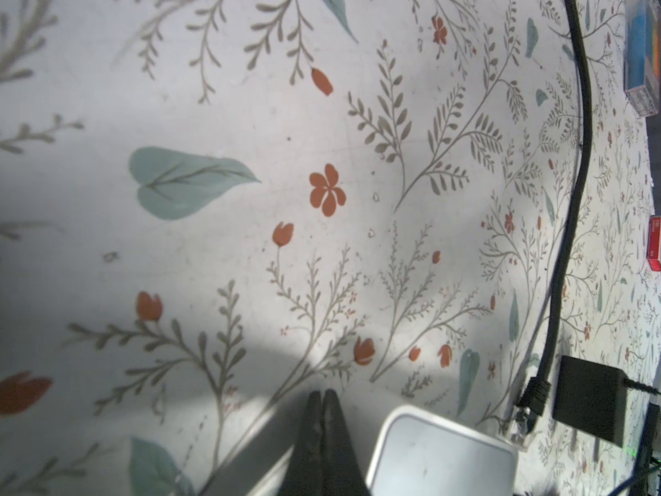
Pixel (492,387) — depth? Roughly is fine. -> Roughly 17 centimeters.
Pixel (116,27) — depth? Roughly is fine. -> Roughly 7 centimeters.
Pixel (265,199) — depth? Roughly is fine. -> Roughly 9 centimeters.
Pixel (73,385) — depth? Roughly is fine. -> Roughly 6 centimeters.
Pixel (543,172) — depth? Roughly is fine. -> Roughly 22 centimeters.
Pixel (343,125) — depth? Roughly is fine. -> Roughly 11 centimeters.
